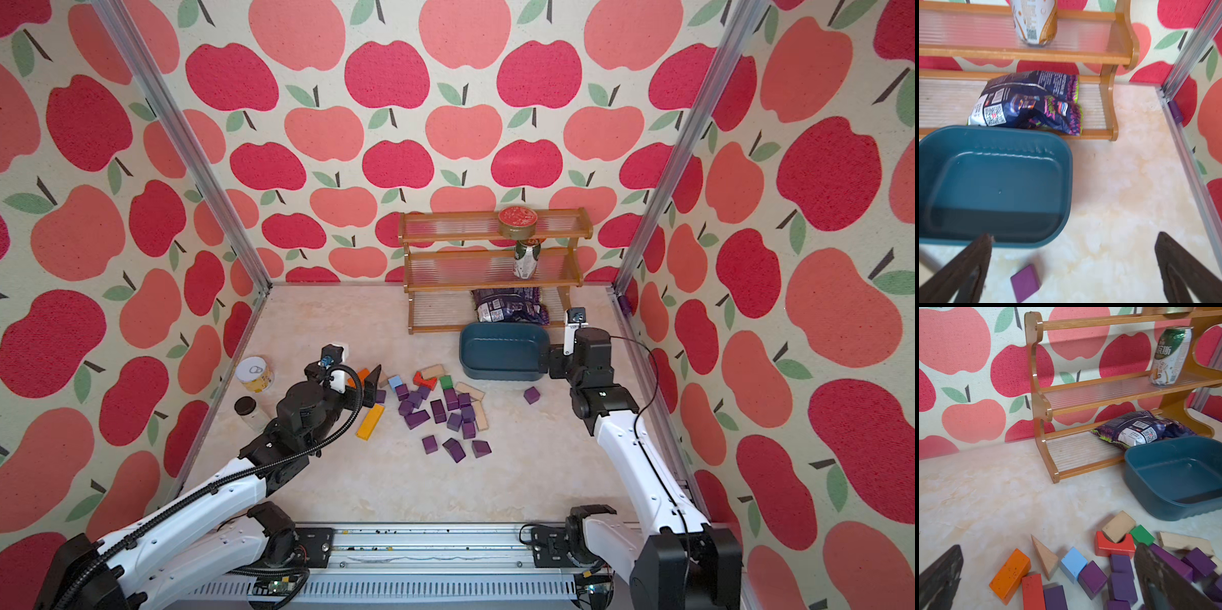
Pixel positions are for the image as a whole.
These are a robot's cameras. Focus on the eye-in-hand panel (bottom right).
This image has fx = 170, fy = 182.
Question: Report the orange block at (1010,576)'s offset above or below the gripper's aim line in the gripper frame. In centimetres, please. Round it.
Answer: 17 centimetres down

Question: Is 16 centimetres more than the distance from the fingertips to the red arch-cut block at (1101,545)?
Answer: nope

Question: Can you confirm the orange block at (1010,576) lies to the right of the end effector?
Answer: nope

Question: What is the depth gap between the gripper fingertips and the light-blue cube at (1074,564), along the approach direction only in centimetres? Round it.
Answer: about 9 centimetres

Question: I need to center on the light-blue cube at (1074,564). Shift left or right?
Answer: right

